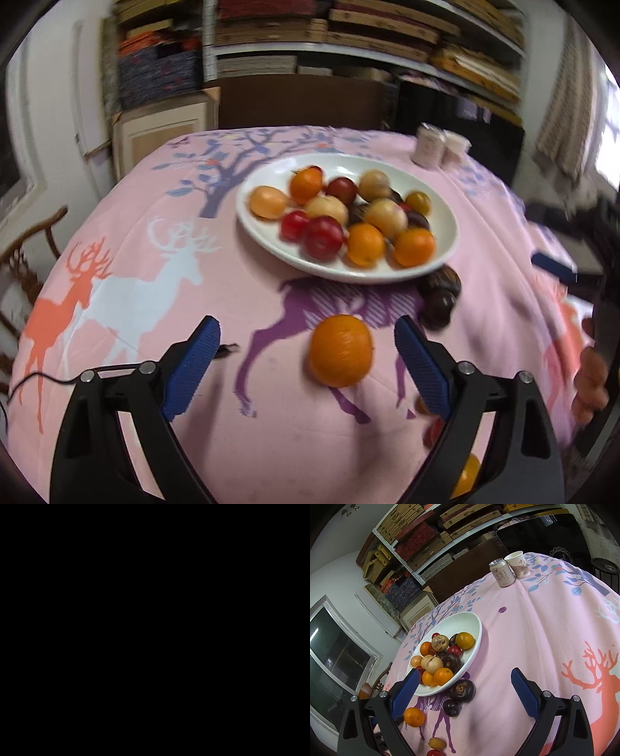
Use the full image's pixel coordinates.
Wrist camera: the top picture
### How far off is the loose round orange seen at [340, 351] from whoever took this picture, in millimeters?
~126 millimeters

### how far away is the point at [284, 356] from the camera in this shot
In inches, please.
~6.4 inches

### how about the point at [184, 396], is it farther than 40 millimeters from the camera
yes

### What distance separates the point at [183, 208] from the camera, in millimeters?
~282 millimeters

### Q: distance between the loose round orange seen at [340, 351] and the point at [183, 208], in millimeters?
~265 millimeters

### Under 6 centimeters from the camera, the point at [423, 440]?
no

